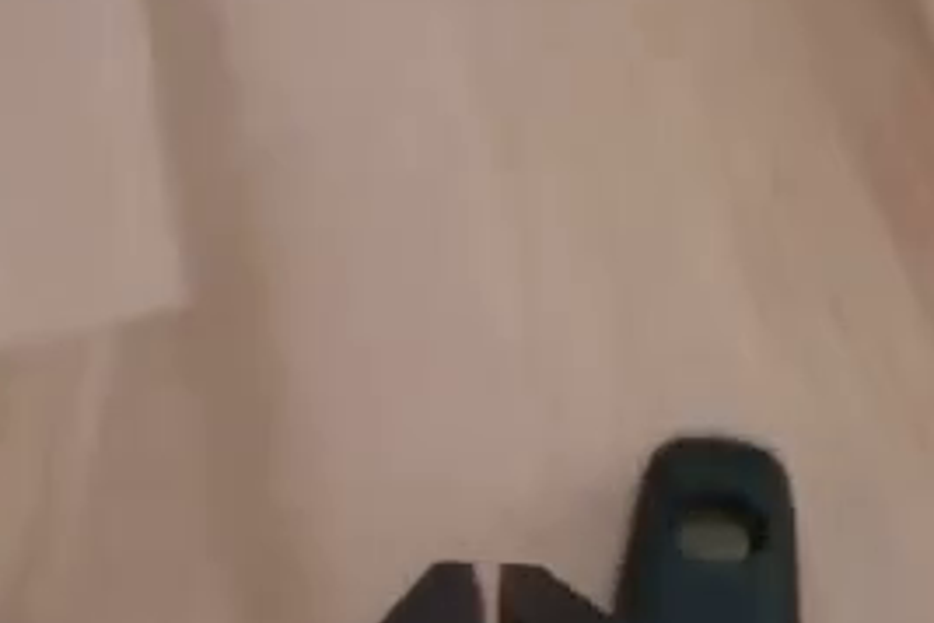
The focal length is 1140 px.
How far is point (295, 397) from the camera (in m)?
0.191
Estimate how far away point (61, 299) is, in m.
0.201
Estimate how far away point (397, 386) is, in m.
0.190
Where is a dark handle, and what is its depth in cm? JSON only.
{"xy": [708, 568], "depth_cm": 16.6}
